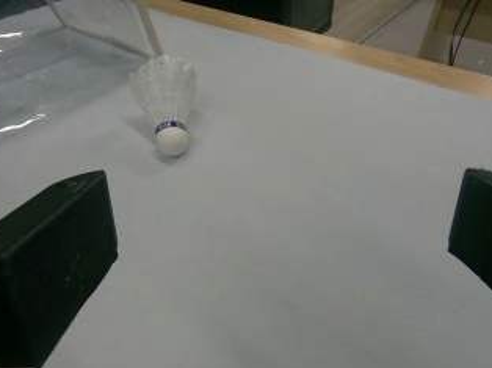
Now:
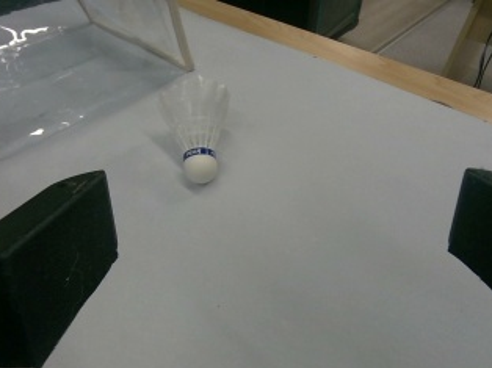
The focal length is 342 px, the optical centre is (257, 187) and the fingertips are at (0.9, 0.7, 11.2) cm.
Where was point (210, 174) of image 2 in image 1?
[181, 146]
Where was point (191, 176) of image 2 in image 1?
[164, 148]
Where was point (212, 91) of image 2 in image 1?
[178, 70]
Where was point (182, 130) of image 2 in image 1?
[153, 107]
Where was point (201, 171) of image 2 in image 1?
[172, 143]
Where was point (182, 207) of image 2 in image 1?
[156, 179]
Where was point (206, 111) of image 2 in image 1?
[174, 89]
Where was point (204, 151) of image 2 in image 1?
[174, 124]
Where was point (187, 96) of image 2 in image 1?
[154, 75]
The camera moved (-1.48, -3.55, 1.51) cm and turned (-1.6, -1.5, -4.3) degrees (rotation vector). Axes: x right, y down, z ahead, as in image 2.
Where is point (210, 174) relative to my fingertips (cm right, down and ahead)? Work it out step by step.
Match in image 1: (181, 146)
Lens distortion: small
Without the rotation = (181, 146) rotated by (1.6, 1.5, 4.3) degrees = (194, 131)
Shift in y = 131 - 174 = -43 px
Pixels from centre = 131 - 187 = -56 px
Depth = (focal length · move down - pixels from centre · move ahead) / shift = (342 · (-3.55) - (-56) · 1.51) / (-43) = (-1214.1 - (-84.56)) / (-43) = -1129.54 / (-43) = 26.3 cm
Right of the camera = (x - centre x) · depth / focal length = (210 - 257) · 26.3 / 342 = -3.6 cm
Down from the camera = (y - centre y) · depth / focal length = (174 - 187) · 26.3 / 342 = -1.0 cm
From the fingertips = (right, down, depth) - fingertips = (-3.6, -1.0, 26.3) - (0.9, 0.7, 11.2) = (-4.5, -1.7, 15.1) cm
Between the fingers? no
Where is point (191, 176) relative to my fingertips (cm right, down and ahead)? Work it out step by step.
Match in image 1: (164, 148)
Lens distortion: small
Without the rotation = (164, 148) rotated by (1.6, 1.5, 4.3) degrees = (177, 132)
Shift in y = 132 - 176 = -44 px
Pixels from centre = 132 - 187 = -55 px
Depth = (focal length · move down - pixels from centre · move ahead) / shift = (342 · (-3.55) - (-55) · 1.51) / (-44) = (-1214.1 - (-83.05)) / (-44) = -1131.05 / (-44) = 25.7 cm
Right of the camera = (x - centre x) · depth / focal length = (191 - 257) · 25.7 / 342 = -5.0 cm
Down from the camera = (y - centre y) · depth / focal length = (176 - 187) · 25.7 / 342 = -0.8 cm
From the fingertips = (right, down, depth) - fingertips = (-5.0, -0.8, 25.7) - (0.9, 0.7, 11.2) = (-5.9, -1.5, 14.5) cm
Between the fingers? no
